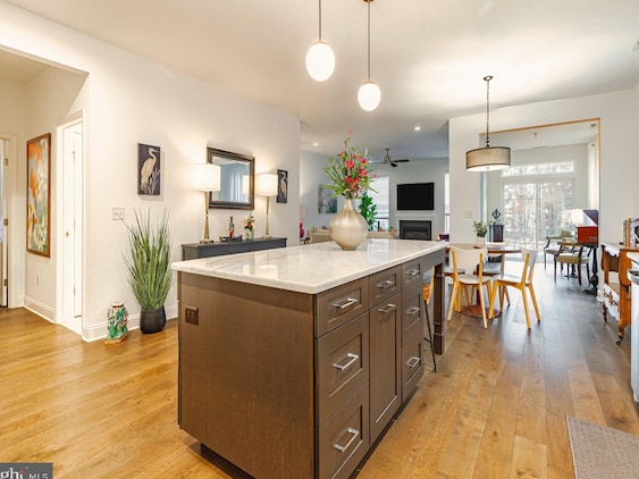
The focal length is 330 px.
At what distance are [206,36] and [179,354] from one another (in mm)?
2797

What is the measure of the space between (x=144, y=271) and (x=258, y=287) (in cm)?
249

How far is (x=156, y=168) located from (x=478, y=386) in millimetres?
3544

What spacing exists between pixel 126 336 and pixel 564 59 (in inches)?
204

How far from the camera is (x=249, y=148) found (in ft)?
15.3

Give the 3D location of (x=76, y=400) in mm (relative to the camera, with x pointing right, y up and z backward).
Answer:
(-1491, -990, -2100)

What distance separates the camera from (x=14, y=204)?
4163 mm

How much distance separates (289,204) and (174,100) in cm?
231

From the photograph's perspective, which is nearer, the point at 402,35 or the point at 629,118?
the point at 402,35

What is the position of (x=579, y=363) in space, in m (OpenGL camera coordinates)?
(2.01, -0.96, -2.45)

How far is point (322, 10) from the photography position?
8.45 feet

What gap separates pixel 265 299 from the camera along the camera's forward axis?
1.25 meters

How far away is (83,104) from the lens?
3130 millimetres

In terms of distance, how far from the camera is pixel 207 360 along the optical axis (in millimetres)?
1475

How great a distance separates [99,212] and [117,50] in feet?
5.13

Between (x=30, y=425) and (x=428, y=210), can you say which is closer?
(x=30, y=425)

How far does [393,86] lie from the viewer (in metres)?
4.07

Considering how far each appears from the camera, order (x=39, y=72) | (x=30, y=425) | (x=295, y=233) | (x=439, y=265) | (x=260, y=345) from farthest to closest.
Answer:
1. (x=295, y=233)
2. (x=39, y=72)
3. (x=439, y=265)
4. (x=30, y=425)
5. (x=260, y=345)

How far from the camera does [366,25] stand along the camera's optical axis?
109 inches

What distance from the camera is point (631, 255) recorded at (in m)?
1.89

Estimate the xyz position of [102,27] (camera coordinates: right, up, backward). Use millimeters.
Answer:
(-1843, 1805, -2897)

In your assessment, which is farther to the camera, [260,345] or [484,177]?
[484,177]

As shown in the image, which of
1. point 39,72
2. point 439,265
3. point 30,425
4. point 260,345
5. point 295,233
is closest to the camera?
point 260,345
